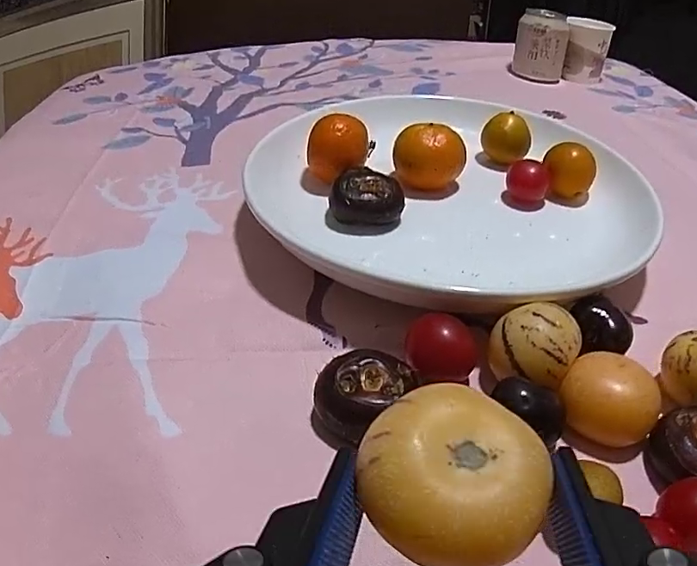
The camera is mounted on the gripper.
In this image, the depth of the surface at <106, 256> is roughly 11.7in.
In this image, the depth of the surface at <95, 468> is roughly 7.3in.
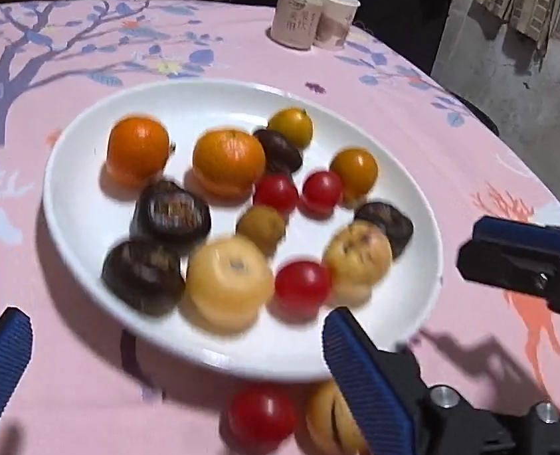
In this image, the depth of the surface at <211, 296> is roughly 7.3in.
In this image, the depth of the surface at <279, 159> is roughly 10.8in.
